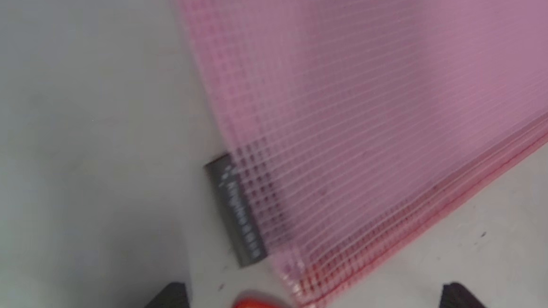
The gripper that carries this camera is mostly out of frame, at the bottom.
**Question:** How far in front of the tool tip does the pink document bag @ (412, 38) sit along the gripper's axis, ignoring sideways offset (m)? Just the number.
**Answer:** 0.060

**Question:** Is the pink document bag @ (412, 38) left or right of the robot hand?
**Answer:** right

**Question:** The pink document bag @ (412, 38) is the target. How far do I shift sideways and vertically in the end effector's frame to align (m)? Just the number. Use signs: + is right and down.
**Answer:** [0.035, -0.060]

